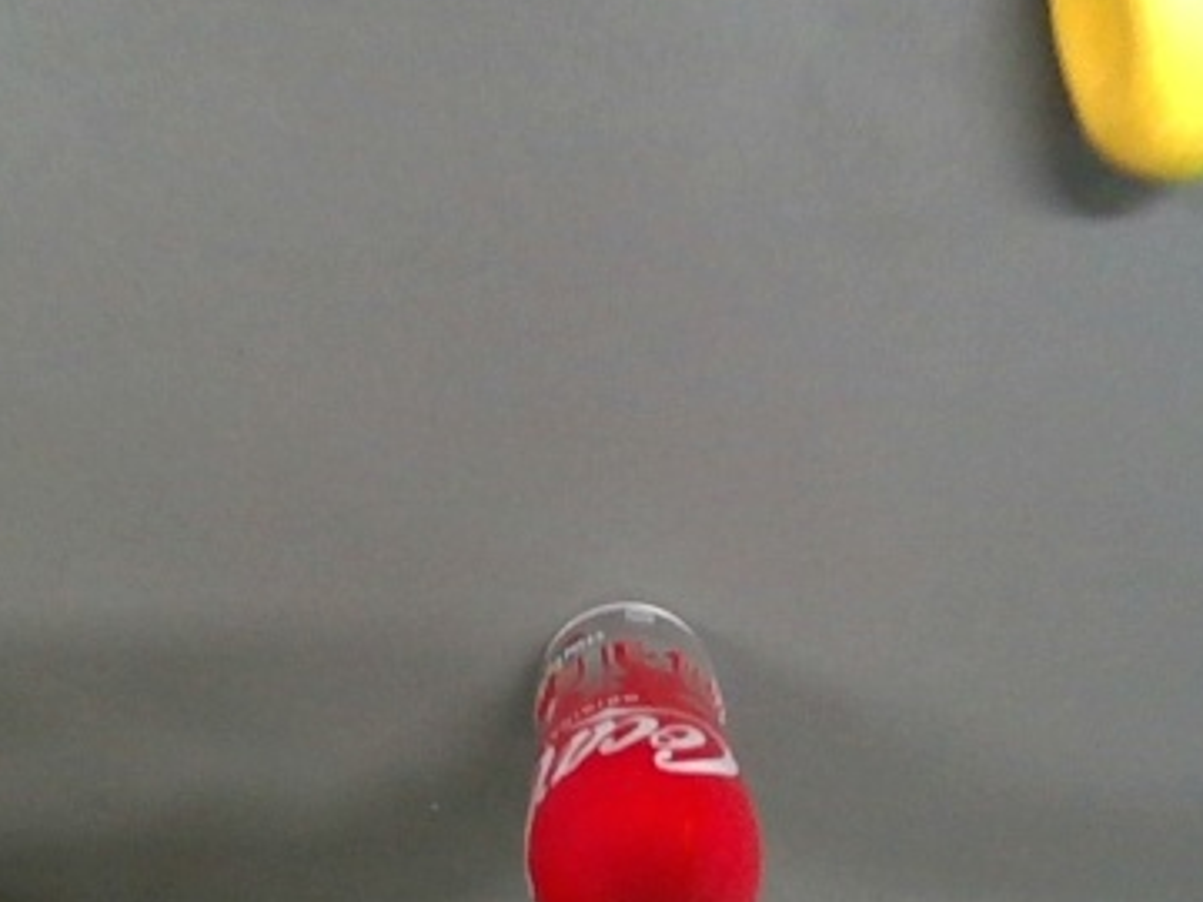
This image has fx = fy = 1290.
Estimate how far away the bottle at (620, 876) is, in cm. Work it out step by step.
True size ≈ 4.6 cm
Edges: (529, 876), (760, 876)
Apparent size = 760 - 529 = 231 px
Depth = focal length × true size / apparent size = 1290 × 4.6 / 231 = 25.7 cm
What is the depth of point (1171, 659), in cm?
38.4
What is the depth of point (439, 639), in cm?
38.2
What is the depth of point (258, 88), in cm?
34.4
